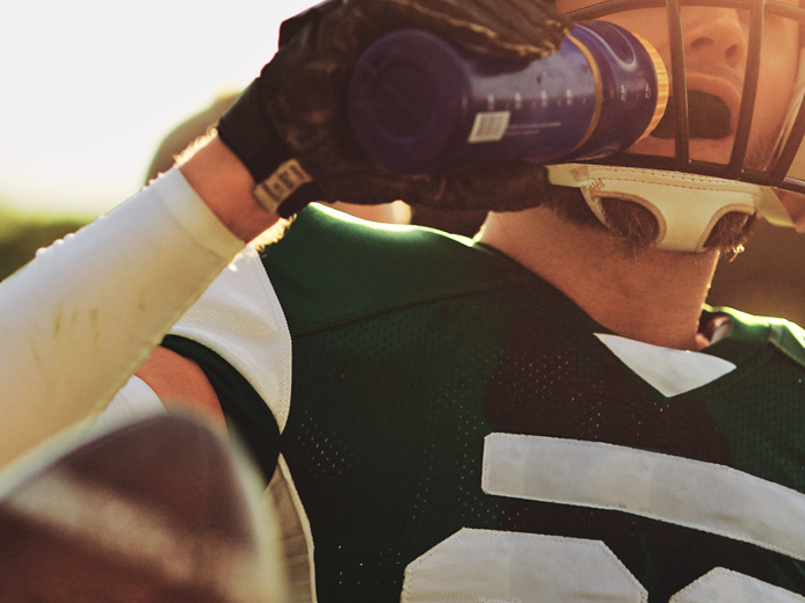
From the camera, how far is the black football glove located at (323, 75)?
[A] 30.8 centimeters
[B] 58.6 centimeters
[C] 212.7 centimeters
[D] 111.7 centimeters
D
